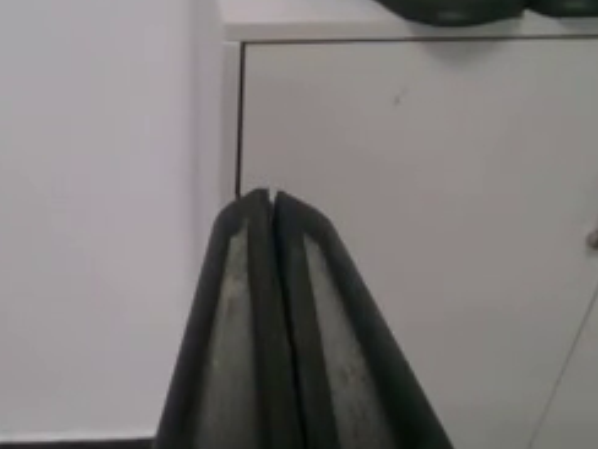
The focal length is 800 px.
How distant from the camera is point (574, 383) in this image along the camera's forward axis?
575mm

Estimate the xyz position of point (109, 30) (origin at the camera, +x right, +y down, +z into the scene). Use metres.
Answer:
(-0.150, -0.151, 0.618)

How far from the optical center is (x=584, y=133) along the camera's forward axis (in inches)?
17.36

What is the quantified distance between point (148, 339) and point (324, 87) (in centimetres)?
49.2

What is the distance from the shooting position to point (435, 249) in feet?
1.543

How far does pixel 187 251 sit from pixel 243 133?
359mm

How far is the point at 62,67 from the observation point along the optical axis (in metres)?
0.628

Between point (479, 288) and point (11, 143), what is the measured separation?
0.400 meters

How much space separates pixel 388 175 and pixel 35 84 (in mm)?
341

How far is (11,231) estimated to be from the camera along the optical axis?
0.706 meters

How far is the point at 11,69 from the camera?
2.043ft

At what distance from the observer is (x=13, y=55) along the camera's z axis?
2.023 ft

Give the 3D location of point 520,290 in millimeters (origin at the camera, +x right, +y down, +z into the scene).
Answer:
(132, 40, 507)

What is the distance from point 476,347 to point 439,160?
0.518ft

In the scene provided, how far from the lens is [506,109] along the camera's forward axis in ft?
1.382

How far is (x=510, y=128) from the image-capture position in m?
0.429

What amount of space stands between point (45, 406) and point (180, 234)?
27.9cm

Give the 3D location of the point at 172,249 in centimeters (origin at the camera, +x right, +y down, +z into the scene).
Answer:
(-12.1, 2.3, 74.6)
